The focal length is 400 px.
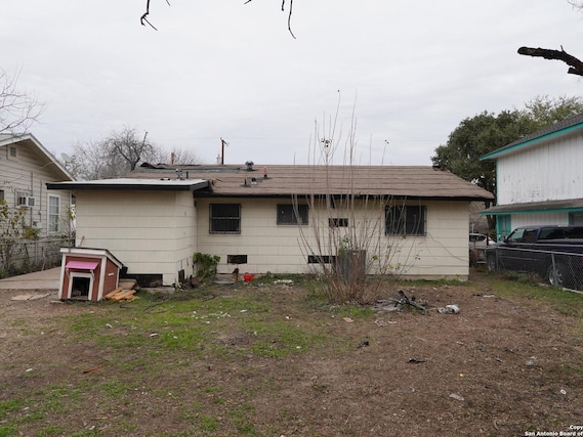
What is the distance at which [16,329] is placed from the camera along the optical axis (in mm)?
6231

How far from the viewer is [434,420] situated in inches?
135

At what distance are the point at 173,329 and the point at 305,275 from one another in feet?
18.9

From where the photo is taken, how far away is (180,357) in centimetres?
494

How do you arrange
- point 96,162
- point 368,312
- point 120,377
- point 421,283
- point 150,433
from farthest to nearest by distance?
point 96,162
point 421,283
point 368,312
point 120,377
point 150,433

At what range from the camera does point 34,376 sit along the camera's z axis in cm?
436

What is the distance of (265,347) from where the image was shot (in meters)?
5.36

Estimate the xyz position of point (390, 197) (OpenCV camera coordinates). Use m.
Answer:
(2.81, -0.61, 11.35)

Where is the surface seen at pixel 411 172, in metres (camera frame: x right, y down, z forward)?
(4.11, -1.58, 13.76)

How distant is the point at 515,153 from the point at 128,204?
54.1 ft

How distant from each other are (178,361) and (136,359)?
54 cm

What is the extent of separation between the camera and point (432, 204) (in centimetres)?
1194

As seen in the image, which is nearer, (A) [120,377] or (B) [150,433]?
(B) [150,433]

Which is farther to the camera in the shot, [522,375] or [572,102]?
[572,102]

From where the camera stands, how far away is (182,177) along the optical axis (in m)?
13.0

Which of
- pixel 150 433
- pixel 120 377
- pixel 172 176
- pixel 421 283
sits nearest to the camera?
pixel 150 433

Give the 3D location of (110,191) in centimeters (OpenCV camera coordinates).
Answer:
(-419, -61, 913)

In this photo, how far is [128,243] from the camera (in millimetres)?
9163

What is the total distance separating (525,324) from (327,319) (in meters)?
3.25

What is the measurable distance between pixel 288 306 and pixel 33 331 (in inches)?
171

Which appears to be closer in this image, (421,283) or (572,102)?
(421,283)

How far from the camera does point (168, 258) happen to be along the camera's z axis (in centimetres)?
919

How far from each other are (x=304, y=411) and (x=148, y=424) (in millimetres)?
1341
